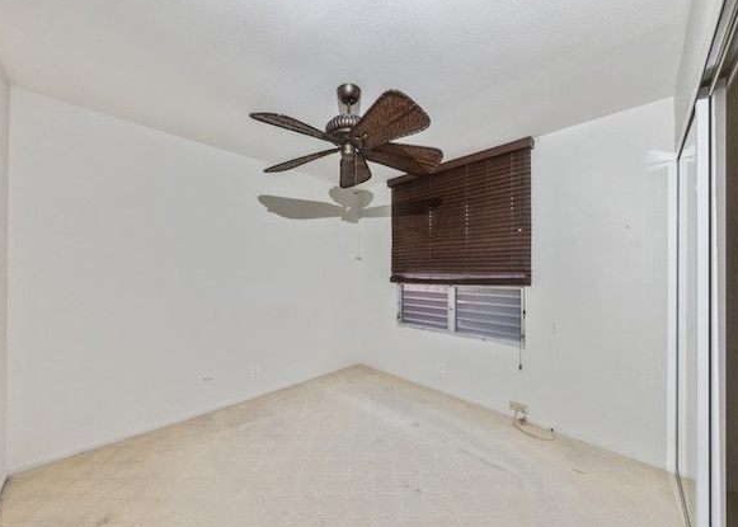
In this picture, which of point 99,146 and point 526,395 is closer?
point 99,146

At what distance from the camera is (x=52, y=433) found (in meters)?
2.09

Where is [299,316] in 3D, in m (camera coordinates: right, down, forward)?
(-0.81, 0.62, 3.68)

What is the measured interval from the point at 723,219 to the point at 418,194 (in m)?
2.61

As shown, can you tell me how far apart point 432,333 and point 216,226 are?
2.45 metres

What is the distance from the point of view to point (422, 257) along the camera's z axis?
11.8 feet

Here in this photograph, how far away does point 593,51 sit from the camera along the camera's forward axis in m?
1.75

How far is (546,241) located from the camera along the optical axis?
8.95 feet

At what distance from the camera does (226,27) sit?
1.53 meters

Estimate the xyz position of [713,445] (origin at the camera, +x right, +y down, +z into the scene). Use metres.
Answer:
(1.36, 0.73, 1.31)

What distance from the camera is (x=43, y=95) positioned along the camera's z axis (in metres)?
2.11

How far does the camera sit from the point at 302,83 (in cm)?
196

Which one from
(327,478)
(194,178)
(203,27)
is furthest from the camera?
(194,178)

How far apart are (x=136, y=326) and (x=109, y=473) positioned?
1.00 m

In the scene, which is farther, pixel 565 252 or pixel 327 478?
pixel 565 252

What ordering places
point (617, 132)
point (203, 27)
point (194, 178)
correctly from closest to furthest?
point (203, 27), point (617, 132), point (194, 178)

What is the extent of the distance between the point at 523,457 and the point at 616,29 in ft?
8.28

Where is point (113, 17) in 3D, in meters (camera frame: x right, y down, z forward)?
(-1.16, -1.11, 1.47)

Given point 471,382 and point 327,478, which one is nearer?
point 327,478

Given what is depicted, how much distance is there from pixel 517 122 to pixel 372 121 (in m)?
1.62

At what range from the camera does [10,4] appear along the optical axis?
1.40 metres

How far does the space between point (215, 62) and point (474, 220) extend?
240cm

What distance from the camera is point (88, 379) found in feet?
7.39
